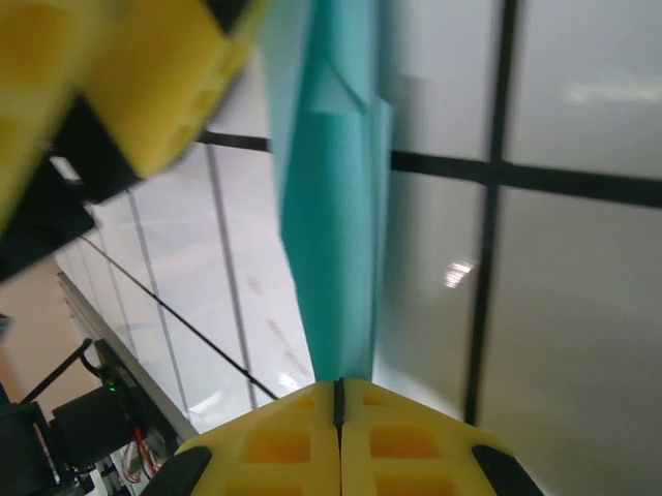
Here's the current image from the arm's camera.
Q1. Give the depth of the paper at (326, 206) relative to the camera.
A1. about 8.9 cm

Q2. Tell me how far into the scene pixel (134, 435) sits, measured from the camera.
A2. about 38.0 cm

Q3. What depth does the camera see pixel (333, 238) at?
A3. about 9.0 cm

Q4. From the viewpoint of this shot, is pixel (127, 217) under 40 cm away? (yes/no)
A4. yes

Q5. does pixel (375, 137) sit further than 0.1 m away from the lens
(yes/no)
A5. no

